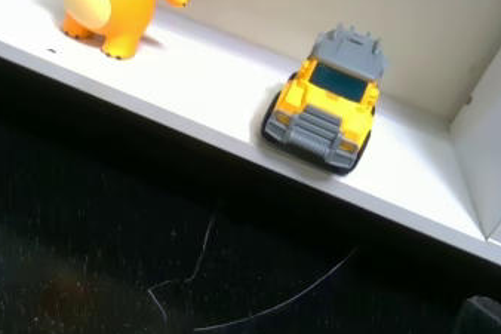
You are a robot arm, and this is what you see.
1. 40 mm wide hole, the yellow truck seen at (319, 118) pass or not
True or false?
false
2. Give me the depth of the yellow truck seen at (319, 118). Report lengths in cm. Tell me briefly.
The yellow truck seen at (319, 118) appears at a camera distance of 27.6 cm.
